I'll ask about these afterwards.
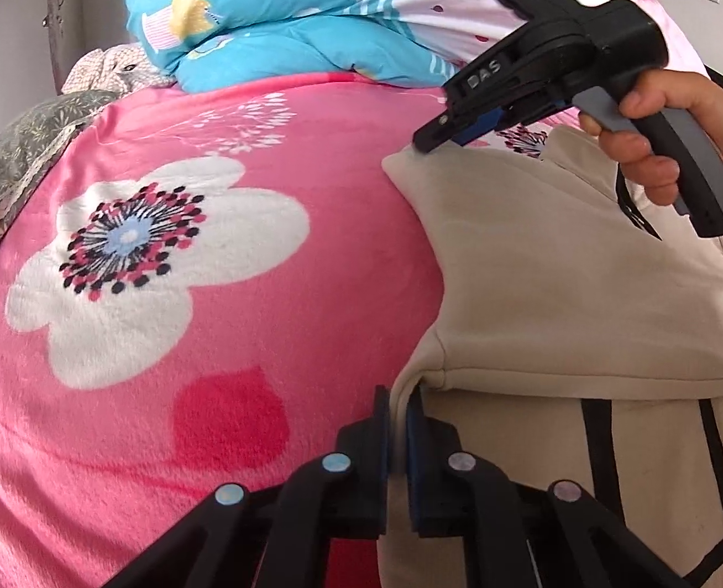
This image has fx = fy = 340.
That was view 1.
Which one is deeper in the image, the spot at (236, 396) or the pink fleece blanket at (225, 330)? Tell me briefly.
The pink fleece blanket at (225, 330), I'd say.

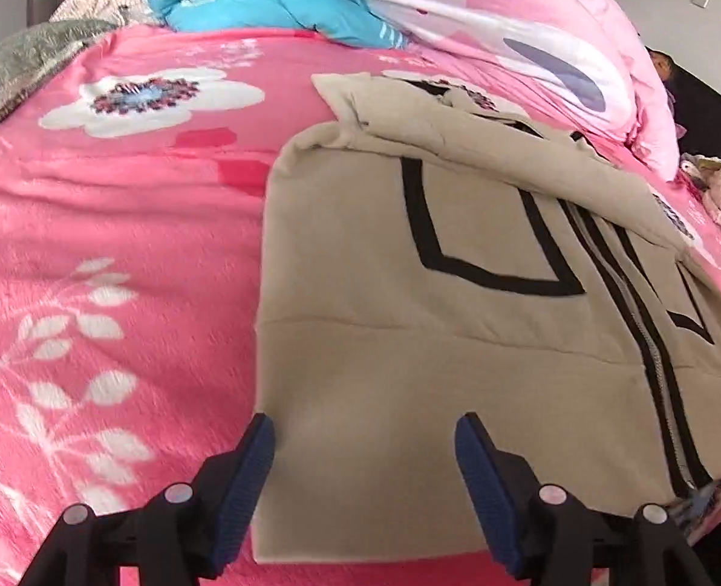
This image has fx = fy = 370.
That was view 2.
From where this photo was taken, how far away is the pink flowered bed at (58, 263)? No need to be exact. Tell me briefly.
Around 15 centimeters.

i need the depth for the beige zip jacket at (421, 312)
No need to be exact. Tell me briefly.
About 17 centimeters from the camera.

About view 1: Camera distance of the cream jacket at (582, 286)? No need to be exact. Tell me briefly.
The camera is 16 centimeters from the cream jacket at (582, 286).

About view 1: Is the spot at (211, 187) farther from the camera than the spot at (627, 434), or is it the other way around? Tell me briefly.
It's the spot at (211, 187).

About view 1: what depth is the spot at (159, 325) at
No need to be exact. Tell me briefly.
About 15 centimeters.

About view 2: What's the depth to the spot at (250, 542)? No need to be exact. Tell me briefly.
It's roughly 10 centimeters from the lens.

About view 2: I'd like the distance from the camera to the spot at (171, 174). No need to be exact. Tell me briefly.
That's 22 centimeters.

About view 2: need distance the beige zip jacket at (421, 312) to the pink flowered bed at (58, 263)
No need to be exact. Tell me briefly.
The distance is about 19 centimeters.

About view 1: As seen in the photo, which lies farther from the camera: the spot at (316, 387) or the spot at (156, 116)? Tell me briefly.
The spot at (156, 116), by depth.

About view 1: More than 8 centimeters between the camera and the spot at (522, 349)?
yes

